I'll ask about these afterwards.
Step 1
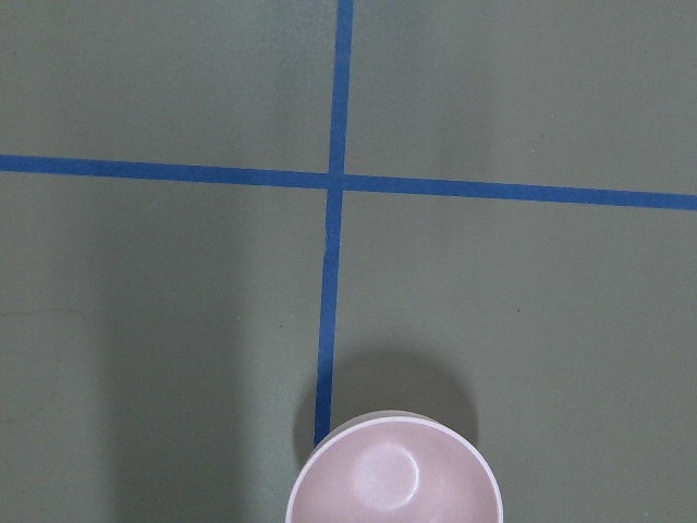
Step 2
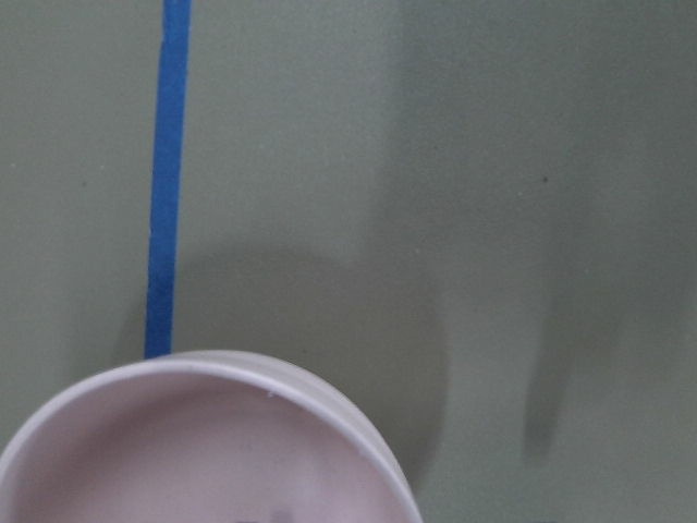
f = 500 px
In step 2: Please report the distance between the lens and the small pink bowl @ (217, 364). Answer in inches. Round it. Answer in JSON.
{"answer_in": 5}
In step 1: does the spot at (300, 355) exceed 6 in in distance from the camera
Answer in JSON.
{"answer": true}
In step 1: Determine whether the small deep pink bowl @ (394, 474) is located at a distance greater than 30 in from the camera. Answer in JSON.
{"answer": false}
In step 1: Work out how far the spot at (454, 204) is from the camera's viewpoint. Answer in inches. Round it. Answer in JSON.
{"answer_in": 13}
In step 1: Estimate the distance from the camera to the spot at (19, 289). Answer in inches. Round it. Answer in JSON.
{"answer_in": 12}
